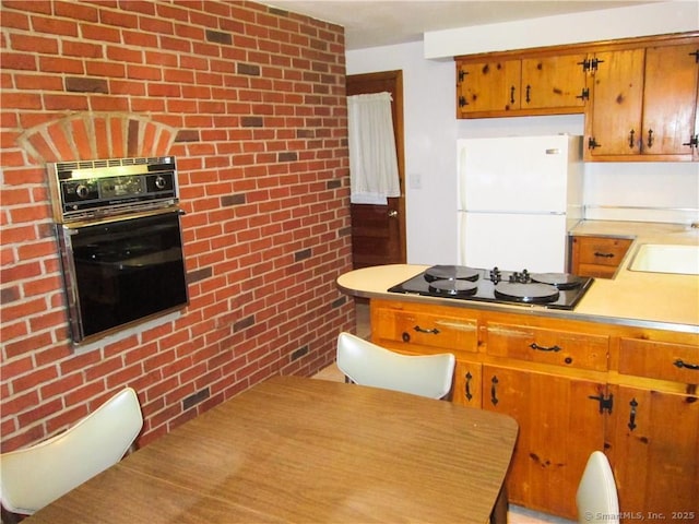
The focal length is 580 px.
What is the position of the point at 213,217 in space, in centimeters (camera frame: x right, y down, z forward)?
(-67, -22, 285)

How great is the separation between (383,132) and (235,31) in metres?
2.12

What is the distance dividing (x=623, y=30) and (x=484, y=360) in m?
2.54

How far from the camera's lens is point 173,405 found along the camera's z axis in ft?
8.93

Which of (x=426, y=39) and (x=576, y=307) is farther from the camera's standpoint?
(x=426, y=39)

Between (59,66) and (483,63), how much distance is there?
2862mm

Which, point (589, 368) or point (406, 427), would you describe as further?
point (589, 368)

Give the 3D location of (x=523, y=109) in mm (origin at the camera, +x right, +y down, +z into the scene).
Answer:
(1209, -1057, 3992)

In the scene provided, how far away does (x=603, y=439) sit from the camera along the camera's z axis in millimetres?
2080

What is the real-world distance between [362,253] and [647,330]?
3.44m

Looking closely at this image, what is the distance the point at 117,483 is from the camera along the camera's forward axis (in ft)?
4.51

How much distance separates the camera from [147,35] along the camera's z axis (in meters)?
2.47

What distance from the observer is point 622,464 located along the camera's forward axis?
2.07 m

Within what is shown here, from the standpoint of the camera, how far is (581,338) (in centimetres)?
205

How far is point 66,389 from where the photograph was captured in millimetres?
2225

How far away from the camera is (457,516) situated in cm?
119

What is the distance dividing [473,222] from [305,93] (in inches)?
56.5

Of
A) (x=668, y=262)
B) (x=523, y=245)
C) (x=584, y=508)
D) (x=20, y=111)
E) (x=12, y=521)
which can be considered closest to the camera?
(x=584, y=508)

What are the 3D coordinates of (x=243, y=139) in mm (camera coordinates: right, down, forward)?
(-559, -645, 3021)

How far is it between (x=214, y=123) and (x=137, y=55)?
509 millimetres

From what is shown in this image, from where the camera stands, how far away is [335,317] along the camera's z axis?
155 inches

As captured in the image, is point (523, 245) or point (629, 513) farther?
point (523, 245)

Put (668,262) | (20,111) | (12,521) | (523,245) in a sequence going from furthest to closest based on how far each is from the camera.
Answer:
1. (523,245)
2. (668,262)
3. (20,111)
4. (12,521)
